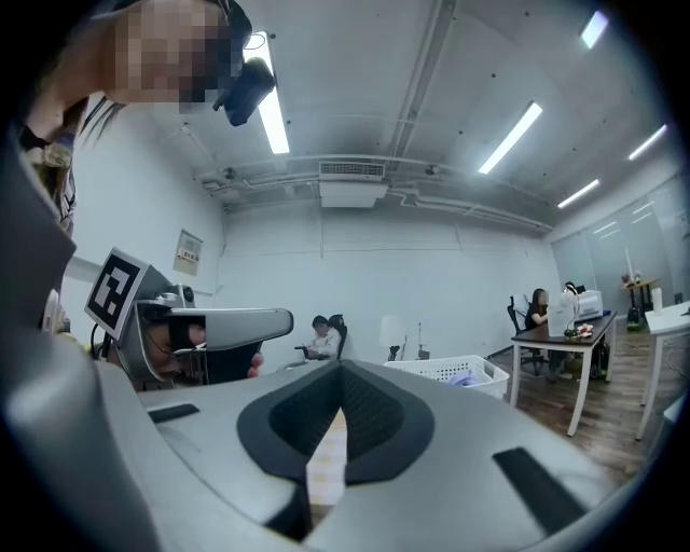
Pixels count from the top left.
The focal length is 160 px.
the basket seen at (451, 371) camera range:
0.48 m
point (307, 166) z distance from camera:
1.87 m
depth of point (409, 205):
2.15 m
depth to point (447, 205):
2.11 m
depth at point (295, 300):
2.05 m
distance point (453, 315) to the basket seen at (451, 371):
2.05 m
